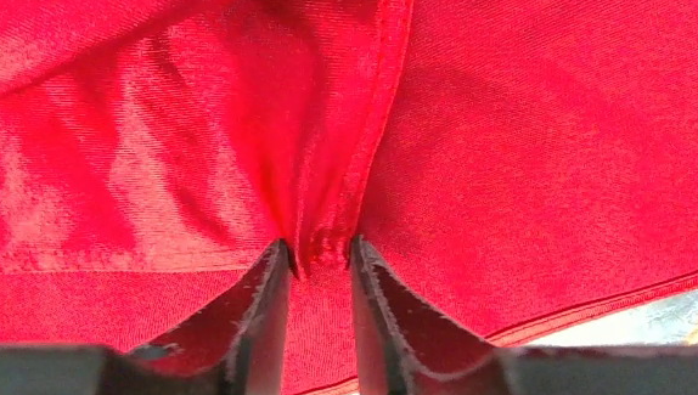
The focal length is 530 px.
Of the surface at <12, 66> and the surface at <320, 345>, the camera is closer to the surface at <12, 66>.
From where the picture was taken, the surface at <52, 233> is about 14.7 centimetres away.
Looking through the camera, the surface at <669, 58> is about 12.8 centimetres away.
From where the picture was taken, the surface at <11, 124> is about 13.3 centimetres away.
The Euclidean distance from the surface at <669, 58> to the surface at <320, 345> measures 12.8 centimetres.
